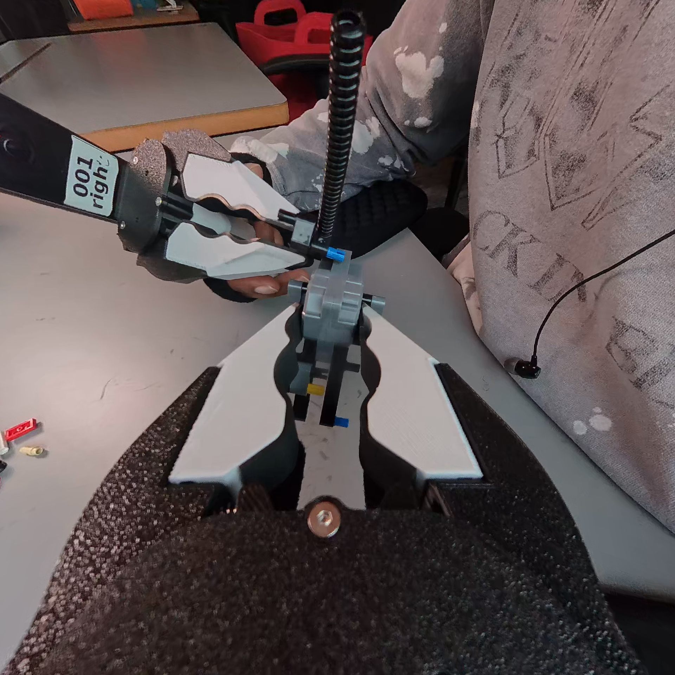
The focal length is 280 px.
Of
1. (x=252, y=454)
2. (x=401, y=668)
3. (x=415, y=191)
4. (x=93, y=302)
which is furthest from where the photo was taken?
(x=415, y=191)

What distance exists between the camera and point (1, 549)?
16.2 cm

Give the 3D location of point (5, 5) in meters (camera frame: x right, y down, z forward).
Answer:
(-2.933, -2.933, 2.504)

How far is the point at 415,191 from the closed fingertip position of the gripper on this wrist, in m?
0.276

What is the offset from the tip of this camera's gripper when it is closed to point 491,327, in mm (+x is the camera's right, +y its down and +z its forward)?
(120, 6, 68)

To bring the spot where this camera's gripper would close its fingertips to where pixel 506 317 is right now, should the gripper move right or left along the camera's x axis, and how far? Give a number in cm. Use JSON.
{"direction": "right", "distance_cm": 12.6}

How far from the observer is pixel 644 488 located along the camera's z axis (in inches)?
6.17

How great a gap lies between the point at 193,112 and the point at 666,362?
686 millimetres

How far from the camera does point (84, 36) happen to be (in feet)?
3.371

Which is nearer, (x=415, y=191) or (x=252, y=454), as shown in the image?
(x=252, y=454)

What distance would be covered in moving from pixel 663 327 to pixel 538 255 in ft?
0.244

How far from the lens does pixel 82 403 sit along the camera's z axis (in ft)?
0.705

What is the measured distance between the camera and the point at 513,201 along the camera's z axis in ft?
0.640

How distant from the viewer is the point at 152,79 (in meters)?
0.645

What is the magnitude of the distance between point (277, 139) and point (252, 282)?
0.190 meters

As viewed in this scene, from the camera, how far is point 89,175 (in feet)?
0.580

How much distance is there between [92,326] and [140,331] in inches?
1.87

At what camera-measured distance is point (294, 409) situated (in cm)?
14.4

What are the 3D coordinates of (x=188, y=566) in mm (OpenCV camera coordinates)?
(-24, 37, 46)

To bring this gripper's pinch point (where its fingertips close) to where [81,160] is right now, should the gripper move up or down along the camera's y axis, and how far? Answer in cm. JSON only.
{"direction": "up", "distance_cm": 9.2}

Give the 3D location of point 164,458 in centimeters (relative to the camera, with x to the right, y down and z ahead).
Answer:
(-4.0, 2.8, 6.6)

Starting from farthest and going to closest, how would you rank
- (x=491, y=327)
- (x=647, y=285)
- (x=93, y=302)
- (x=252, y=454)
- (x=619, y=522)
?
(x=93, y=302) > (x=491, y=327) > (x=619, y=522) > (x=647, y=285) > (x=252, y=454)

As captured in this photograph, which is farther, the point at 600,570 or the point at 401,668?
the point at 600,570

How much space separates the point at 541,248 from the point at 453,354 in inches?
3.68

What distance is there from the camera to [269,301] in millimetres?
272

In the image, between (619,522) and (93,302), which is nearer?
(619,522)

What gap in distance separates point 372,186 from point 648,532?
37.6cm
